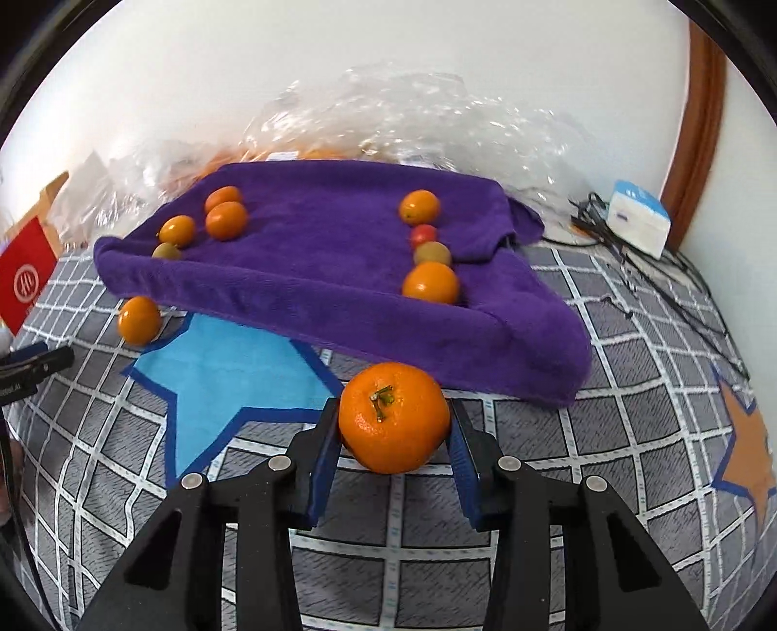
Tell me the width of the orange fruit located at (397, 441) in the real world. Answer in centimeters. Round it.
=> Approx. 4cm.
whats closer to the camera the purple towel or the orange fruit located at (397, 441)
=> The orange fruit.
